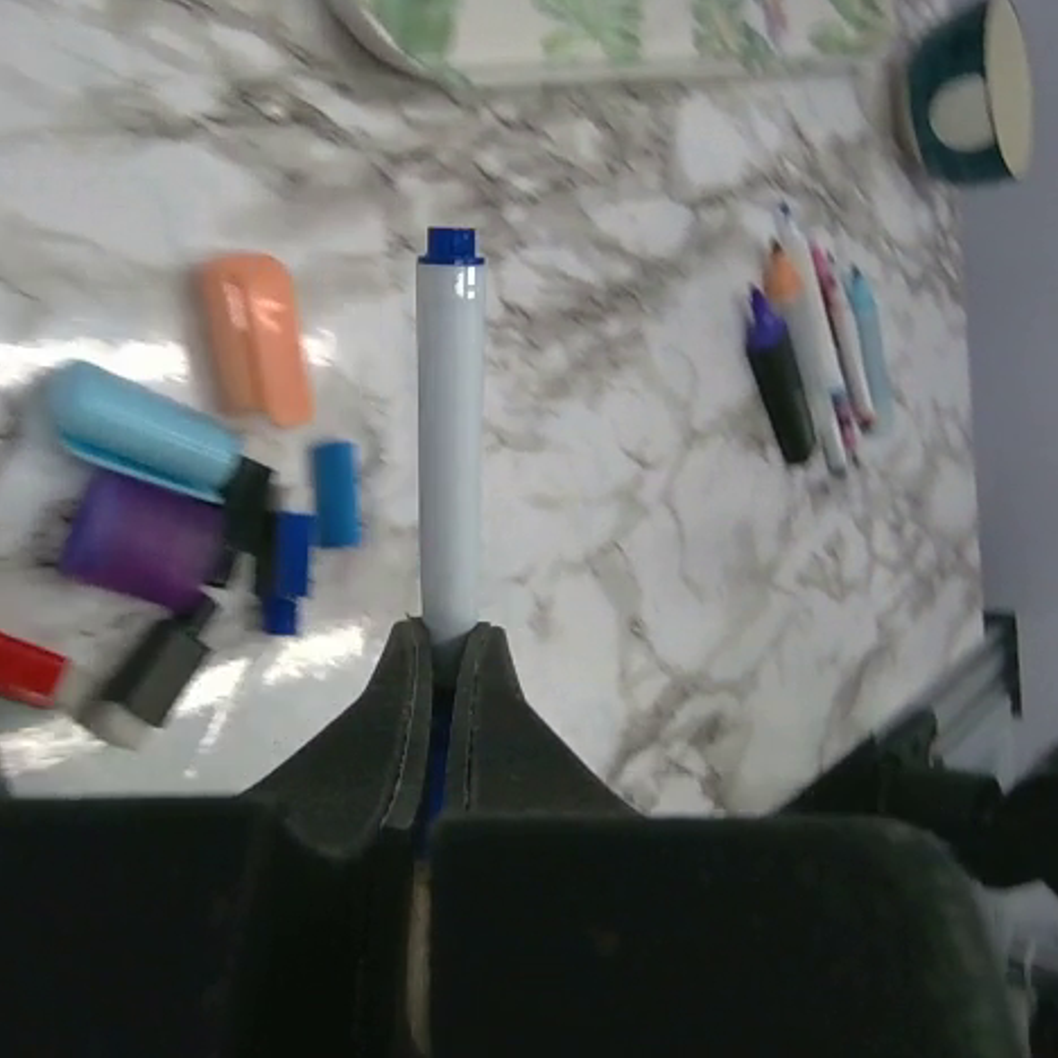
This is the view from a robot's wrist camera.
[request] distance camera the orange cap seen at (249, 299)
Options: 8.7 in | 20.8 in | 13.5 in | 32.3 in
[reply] 8.7 in
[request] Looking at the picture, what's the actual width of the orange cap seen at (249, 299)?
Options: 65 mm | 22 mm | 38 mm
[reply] 22 mm
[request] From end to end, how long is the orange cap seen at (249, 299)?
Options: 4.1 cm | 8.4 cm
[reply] 4.1 cm
